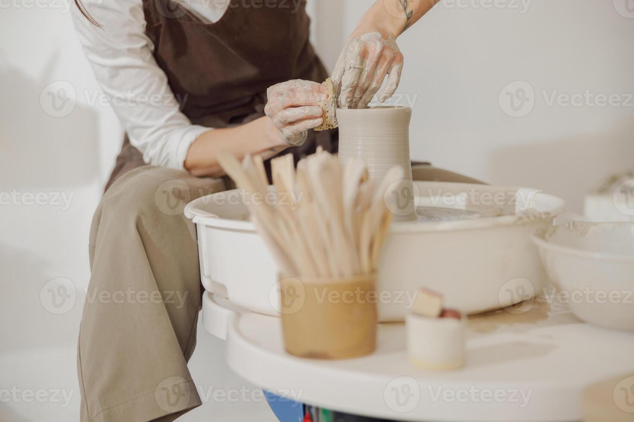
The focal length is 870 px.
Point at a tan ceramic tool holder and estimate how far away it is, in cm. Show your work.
Pixel: (329, 317)
Opposite edges: (282, 315), (376, 317)
Span in the image = sqrt((376 - 282)^2 + (317 - 315)^2) = 94 px
True span: about 10.1 cm
Distance from the camera = focal length * true span / span in the image = 870 * 10.1 / 94 = 93.5 cm
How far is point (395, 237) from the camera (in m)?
0.981
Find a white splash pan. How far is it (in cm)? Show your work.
Pixel: (406, 254)
Opposite edges: (200, 257), (533, 245)
Span in the image = sqrt((533 - 200)^2 + (257 - 245)^2) = 333 px
True span: about 39.4 cm
Distance from the camera = focal length * true span / span in the image = 870 * 39.4 / 333 = 102.9 cm
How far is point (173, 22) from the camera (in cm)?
157.1
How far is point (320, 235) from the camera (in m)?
0.928
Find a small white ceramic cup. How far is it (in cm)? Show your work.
Pixel: (435, 342)
Opposite edges: (405, 328), (465, 355)
Span in the image = sqrt((465 - 405)^2 + (355 - 328)^2) = 66 px
True span: about 6.8 cm
Distance from the camera = focal length * true span / span in the image = 870 * 6.8 / 66 = 89.6 cm
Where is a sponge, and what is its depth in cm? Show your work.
Pixel: (329, 108)
Opposite edges: (326, 129), (330, 78)
Span in the image = sqrt((330 - 326)^2 + (129 - 78)^2) = 51 px
True span: about 7.4 cm
Distance from the camera = focal length * true span / span in the image = 870 * 7.4 / 51 = 126.2 cm
